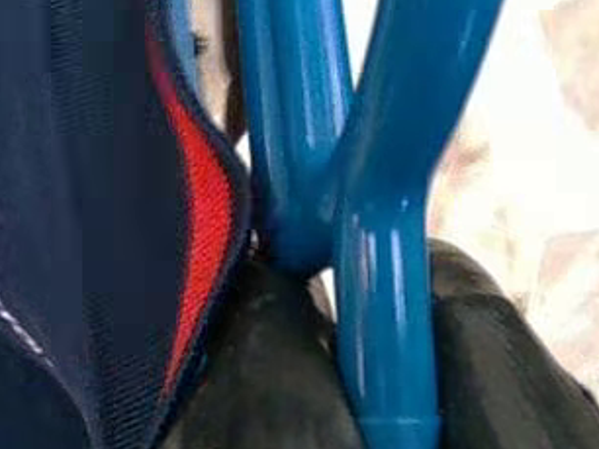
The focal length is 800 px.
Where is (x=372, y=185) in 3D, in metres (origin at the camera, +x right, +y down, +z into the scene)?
(0.006, -0.003, 0.066)

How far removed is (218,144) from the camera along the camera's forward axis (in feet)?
0.301

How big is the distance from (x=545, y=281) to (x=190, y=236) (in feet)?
3.225

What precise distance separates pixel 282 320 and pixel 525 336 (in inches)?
0.82

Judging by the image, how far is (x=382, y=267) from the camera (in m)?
0.067

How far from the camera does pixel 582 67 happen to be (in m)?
1.154

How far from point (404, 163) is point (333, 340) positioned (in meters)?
0.016

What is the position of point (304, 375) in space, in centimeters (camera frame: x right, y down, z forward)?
(0.0, 1.2, 6.4)

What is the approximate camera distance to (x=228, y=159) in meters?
0.089

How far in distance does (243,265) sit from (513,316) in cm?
2.6

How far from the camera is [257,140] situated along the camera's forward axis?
0.289ft

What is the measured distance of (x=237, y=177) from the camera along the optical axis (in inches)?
3.42

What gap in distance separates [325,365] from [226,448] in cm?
1.2

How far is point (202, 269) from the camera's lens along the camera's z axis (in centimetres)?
7.6

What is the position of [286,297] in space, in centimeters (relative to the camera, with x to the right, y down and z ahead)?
(-0.1, 0.7, 7.5)

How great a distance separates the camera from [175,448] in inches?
2.38

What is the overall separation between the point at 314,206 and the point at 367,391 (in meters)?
0.019

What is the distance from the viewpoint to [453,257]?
0.278 feet
